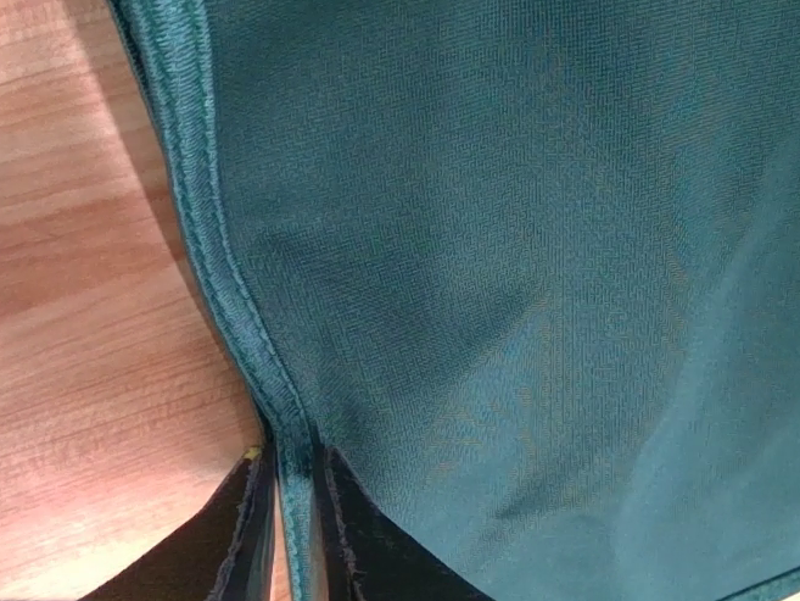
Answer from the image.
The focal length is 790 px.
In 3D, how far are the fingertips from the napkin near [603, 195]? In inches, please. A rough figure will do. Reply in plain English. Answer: Right now, the napkin near [603, 195] is 3 inches from the gripper tips.
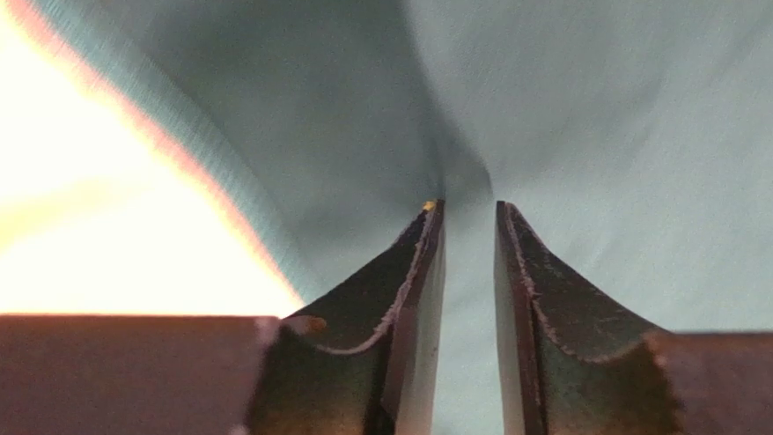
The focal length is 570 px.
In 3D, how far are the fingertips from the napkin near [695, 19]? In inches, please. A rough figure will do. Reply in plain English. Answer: Right now, the napkin near [695, 19] is 3 inches from the gripper tips.
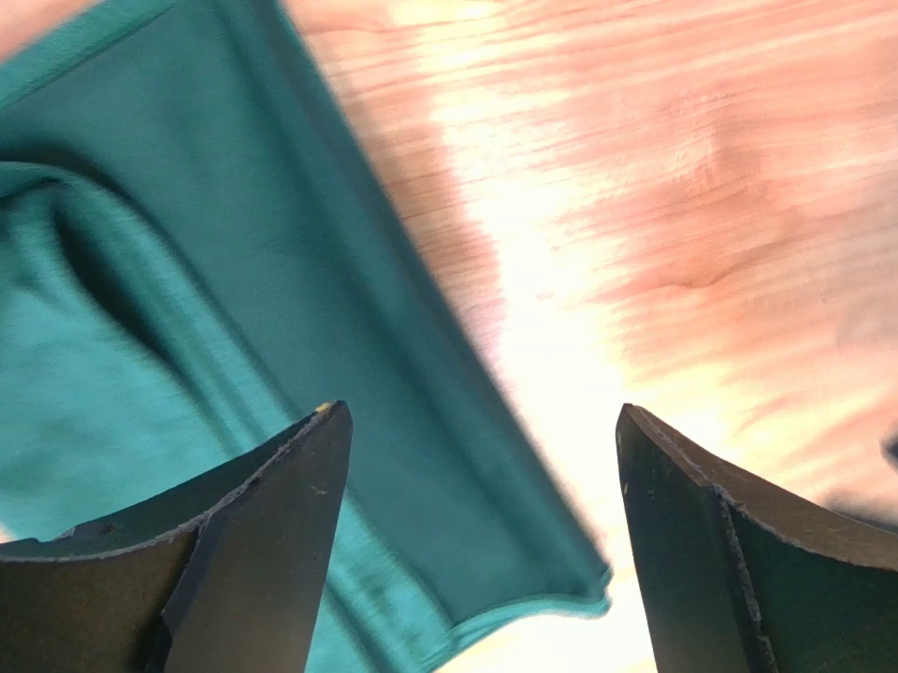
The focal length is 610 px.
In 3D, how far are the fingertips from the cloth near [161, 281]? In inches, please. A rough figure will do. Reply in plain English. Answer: Right now, the cloth is 4 inches from the gripper tips.
